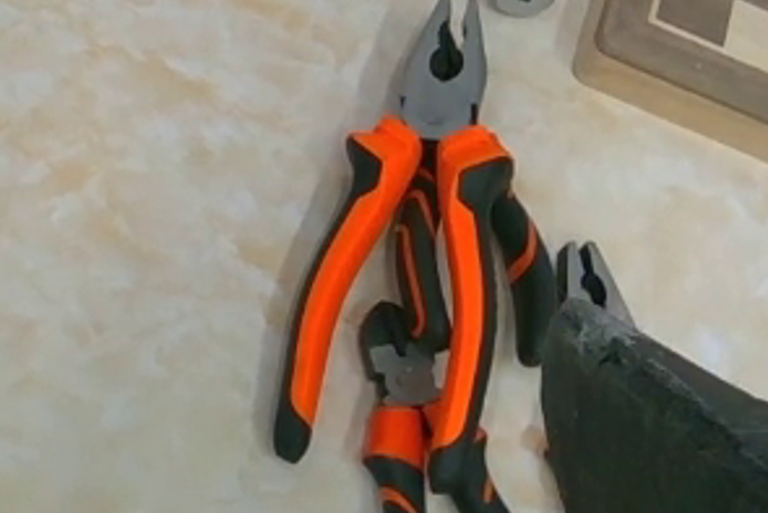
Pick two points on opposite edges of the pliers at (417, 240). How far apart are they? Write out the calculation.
True size ≈ 8.5 cm
Opposite edges: (340, 216), (556, 284)
Size in the image = √((556 − 340)² + (284 − 216)²) = 226 px
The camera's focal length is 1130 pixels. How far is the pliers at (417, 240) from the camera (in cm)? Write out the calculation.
Depth = focal length × true size / size in the image = 1130 × 8.5 / 226 = 42.5 cm
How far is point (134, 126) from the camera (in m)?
0.44
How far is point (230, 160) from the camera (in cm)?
43.7
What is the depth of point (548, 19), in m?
0.49
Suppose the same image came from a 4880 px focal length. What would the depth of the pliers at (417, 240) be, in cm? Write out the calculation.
Depth = focal length × true size / size in the image = 4880 × 8.5 / 226 = 183.5 cm
